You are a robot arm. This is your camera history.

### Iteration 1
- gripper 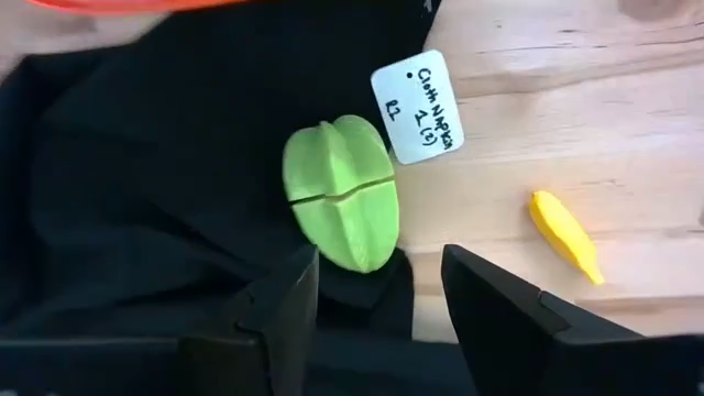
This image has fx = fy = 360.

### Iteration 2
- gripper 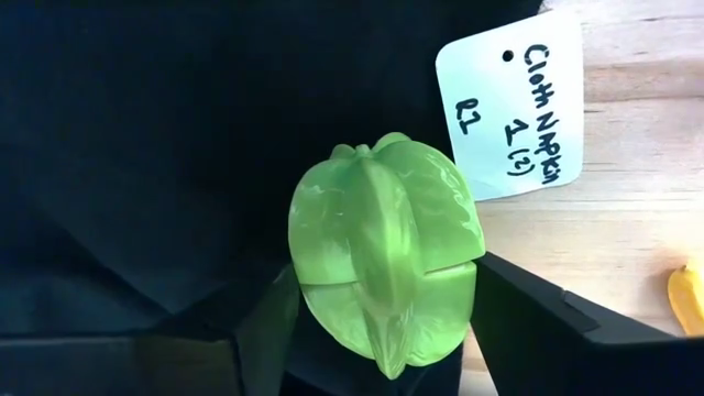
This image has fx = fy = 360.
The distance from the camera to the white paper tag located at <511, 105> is 9.8 centimeters.

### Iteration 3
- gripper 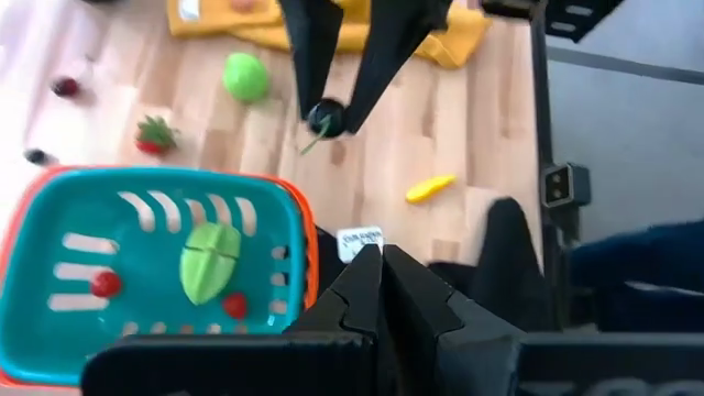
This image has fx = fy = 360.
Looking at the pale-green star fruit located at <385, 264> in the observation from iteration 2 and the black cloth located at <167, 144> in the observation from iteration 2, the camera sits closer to the pale-green star fruit.
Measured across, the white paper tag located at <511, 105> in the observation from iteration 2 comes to 3.7 centimeters.
